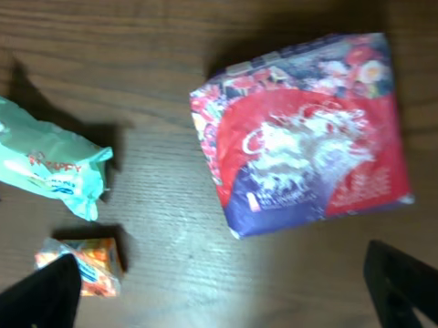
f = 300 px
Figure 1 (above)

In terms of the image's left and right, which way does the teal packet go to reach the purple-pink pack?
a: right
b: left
a

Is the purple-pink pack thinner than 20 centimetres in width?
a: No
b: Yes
b

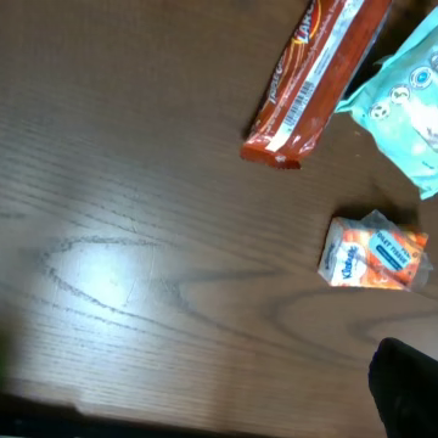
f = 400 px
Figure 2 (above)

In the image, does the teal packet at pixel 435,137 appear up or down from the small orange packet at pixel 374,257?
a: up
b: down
a

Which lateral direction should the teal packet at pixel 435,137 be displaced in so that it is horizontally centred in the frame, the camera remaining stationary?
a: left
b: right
a

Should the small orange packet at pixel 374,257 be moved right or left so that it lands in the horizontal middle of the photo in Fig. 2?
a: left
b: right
a

